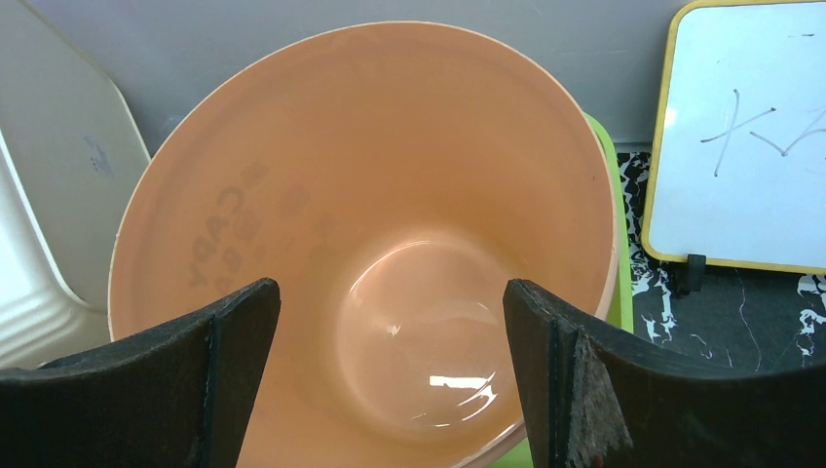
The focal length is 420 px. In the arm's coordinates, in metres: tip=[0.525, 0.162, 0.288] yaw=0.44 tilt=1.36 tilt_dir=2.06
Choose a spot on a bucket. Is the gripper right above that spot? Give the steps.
Bucket: at (383, 173)
Where the gripper would land: (464, 388)
Offset right in the image ≈ -0.044 m
Offset up in the image ≈ 0.153 m
Image right, in the arm's axes = (cos(yaw), sin(yaw)) = (cos(0.44), sin(0.44)) = (0.905, 0.426)
Image up, in the arm's axes = (-sin(yaw), cos(yaw)) = (-0.426, 0.905)
Move = offset right · image right + offset up · image up = -0.044 · (0.905, 0.426) + 0.153 · (-0.426, 0.905) = (-0.105, 0.120) m
Goal = tip + move = (0.525, 0.162) + (-0.105, 0.120) = (0.420, 0.282) m
Length of the move = √((-0.105)² + 0.120²) = 0.159 m
Lined up (within 0.02 m)? 0.159 ≥ 0.02, so no
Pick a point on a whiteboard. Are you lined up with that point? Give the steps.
Whiteboard: at (735, 202)
Where the gripper would land: (464, 388)
Offset right in the image ≈ 0.239 m
Offset up in the image ≈ 0.130 m
Image right, in the arm's axes = (cos(yaw), sin(yaw)) = (cos(0.44), sin(0.44)) = (0.905, 0.426)
Image up, in the arm's axes = (-sin(yaw), cos(yaw)) = (-0.426, 0.905)
Move = offset right · image right + offset up · image up = 0.239 · (0.905, 0.426) + 0.130 · (-0.426, 0.905) = (0.161, 0.219) m
Goal = tip + move = (0.525, 0.162) + (0.161, 0.219) = (0.686, 0.381) m
Length of the move = √(0.161² + 0.219²) = 0.272 m
Lined up (within 0.02 m)? 0.272 ≥ 0.02, so no
